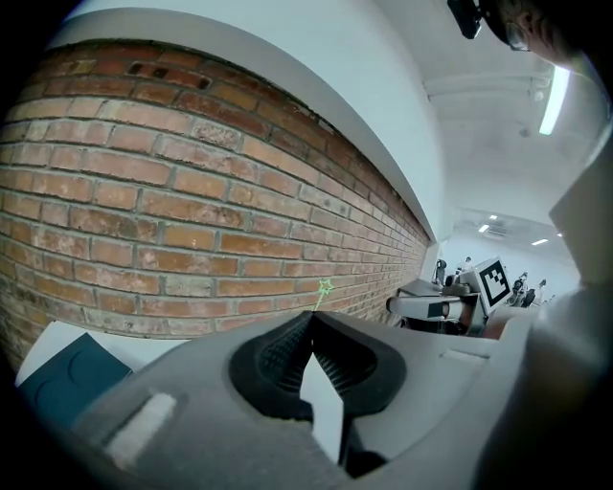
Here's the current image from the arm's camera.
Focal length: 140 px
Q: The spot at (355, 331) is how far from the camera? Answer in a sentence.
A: I'd say 6.9 centimeters.
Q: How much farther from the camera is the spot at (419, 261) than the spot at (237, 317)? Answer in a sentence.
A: The spot at (419, 261) is 138.6 centimeters farther back.
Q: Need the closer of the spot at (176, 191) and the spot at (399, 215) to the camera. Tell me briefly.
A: The spot at (176, 191).
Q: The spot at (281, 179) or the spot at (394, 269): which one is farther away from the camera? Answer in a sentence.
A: That would be the spot at (394, 269).
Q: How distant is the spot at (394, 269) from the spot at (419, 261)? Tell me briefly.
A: ~112.8 centimeters
